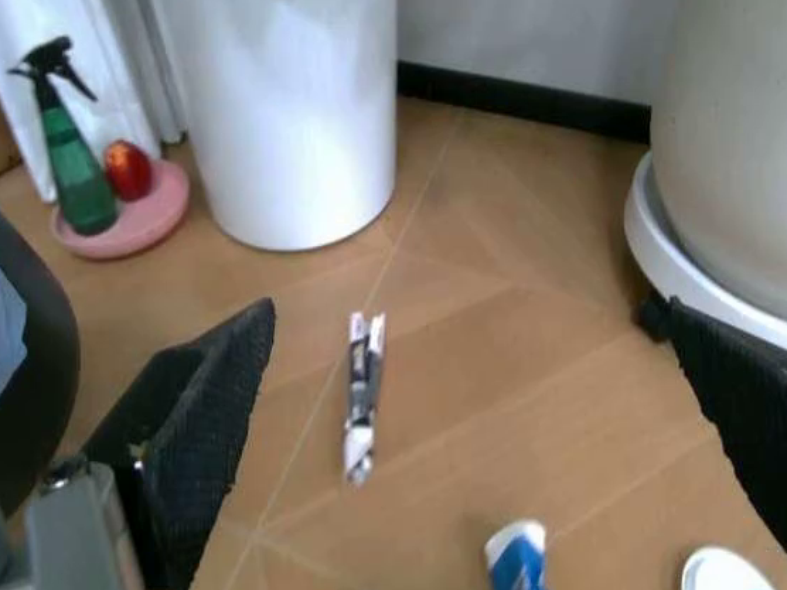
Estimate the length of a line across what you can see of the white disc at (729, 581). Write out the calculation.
Actual size ~ 8.4 cm
Edge pixels: (682, 576), (773, 587)
Size in the image = sqrt((773 - 682)**2 + (587 - 576)**2) = 92 px
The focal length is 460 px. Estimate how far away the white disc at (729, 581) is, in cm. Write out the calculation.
Distance = focal length * actual size / size in the image = 460 * 8.4 / 92 = 42.0 cm
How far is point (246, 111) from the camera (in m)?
0.633
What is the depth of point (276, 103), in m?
0.627
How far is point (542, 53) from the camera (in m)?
0.949
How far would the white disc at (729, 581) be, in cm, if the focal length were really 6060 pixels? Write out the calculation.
Distance = focal length * actual size / size in the image = 6060 * 8.4 / 92 = 553.3 cm
